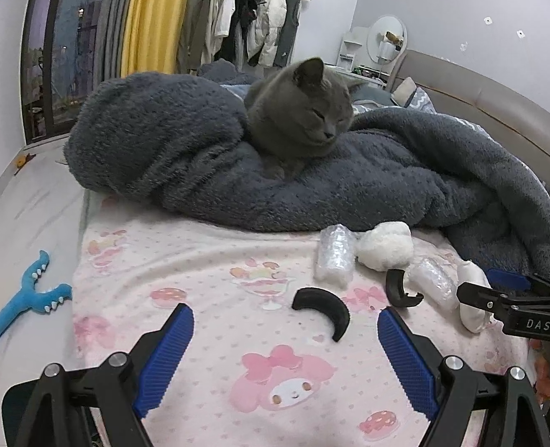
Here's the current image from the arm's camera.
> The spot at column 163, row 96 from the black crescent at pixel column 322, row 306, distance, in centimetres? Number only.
24.6
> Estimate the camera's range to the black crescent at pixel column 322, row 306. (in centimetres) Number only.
20.1
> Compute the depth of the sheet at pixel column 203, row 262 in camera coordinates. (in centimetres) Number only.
22.0
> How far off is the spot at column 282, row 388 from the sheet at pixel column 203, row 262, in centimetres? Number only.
12.6
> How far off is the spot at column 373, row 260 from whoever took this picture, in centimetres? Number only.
25.1
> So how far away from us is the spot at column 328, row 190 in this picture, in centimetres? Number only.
29.5
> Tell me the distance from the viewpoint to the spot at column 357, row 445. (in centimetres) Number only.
11.0
